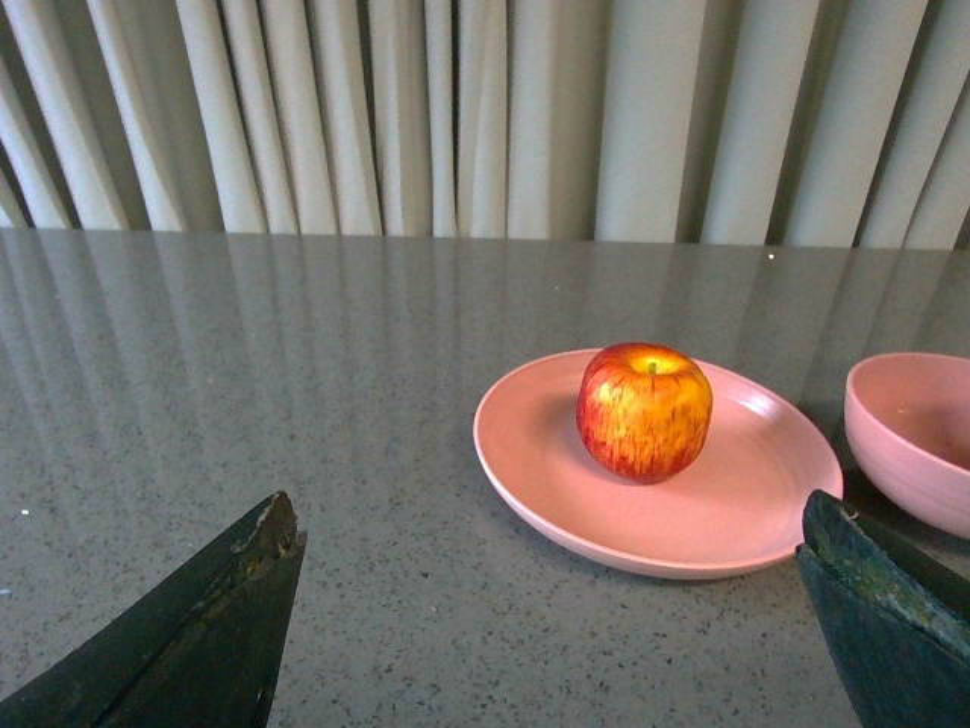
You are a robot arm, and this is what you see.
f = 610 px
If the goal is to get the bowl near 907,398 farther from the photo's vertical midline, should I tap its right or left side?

left

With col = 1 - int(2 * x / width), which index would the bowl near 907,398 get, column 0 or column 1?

column 0

